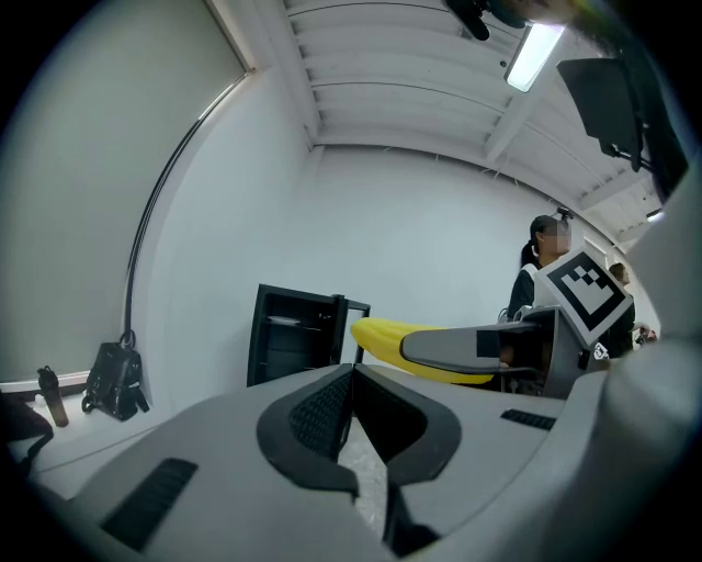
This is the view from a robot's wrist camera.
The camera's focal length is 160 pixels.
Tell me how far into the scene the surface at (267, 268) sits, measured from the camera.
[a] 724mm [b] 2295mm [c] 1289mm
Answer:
c
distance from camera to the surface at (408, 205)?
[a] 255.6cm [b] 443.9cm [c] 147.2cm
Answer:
c
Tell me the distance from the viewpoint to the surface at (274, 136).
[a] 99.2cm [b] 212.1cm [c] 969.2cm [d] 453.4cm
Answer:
a
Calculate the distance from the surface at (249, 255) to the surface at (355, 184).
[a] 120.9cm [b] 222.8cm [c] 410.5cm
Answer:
a
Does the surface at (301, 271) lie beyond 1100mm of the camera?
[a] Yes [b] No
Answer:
a
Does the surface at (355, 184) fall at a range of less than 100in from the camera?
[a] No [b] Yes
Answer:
b
